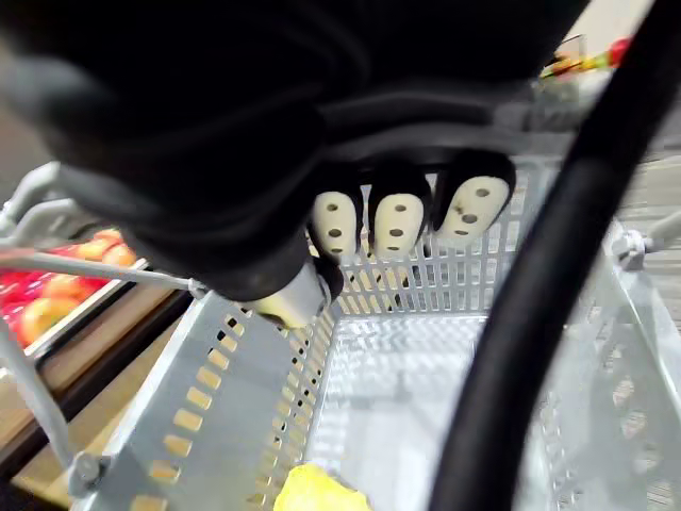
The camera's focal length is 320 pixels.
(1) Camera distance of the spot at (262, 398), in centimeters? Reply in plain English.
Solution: Depth: 24.9 centimetres.
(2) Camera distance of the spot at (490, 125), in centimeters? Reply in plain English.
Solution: Depth: 6.9 centimetres.
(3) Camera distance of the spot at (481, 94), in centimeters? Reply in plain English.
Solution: Depth: 6.3 centimetres.
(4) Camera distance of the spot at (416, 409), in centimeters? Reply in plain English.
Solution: Depth: 29.7 centimetres.
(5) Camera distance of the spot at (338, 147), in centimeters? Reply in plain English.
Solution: Depth: 7.6 centimetres.
